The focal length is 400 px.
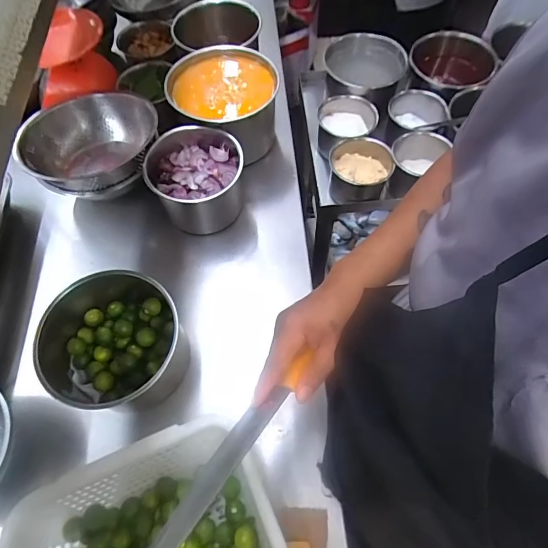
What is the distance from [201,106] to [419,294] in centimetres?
54.7

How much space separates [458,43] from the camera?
86.5cm

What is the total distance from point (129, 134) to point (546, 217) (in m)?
0.71

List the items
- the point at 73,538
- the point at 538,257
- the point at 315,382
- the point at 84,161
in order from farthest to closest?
the point at 84,161
the point at 73,538
the point at 315,382
the point at 538,257

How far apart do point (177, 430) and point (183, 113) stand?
0.50 meters

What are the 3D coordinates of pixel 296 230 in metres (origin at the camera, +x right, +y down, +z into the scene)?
(0.040, -0.077, 0.707)

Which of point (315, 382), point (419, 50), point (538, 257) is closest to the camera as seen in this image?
point (538, 257)

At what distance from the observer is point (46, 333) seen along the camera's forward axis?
0.56 m

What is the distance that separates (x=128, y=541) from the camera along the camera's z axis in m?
0.46

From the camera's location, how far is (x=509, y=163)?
0.833ft

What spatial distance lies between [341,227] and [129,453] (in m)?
1.03

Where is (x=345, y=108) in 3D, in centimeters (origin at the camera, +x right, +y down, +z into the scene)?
(15.4, -35.8, 86.0)

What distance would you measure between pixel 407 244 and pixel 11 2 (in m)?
0.40

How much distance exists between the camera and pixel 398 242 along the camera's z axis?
0.41m

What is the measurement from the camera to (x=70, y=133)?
70.9 centimetres

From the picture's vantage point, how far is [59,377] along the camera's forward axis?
0.58 m

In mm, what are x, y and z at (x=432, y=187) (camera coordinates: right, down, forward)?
(176, -96, 441)

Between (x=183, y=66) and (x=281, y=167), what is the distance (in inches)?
10.05

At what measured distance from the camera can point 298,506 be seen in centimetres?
50.2

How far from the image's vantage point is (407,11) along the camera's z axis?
106.5cm

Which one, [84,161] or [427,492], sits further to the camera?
[84,161]

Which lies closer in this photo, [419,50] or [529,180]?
[529,180]

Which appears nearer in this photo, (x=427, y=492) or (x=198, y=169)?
(x=427, y=492)
